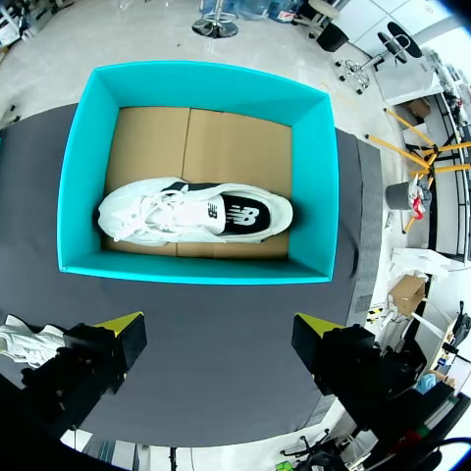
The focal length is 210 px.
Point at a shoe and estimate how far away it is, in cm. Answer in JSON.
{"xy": [156, 211], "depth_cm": 26.6}
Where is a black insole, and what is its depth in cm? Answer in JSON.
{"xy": [247, 216], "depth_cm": 31.8}
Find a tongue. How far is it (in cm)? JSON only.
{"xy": [192, 213], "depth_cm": 26.5}
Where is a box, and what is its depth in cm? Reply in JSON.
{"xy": [212, 87], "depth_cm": 26.3}
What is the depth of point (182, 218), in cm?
26.6
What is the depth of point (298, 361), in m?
0.432
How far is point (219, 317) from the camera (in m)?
0.385
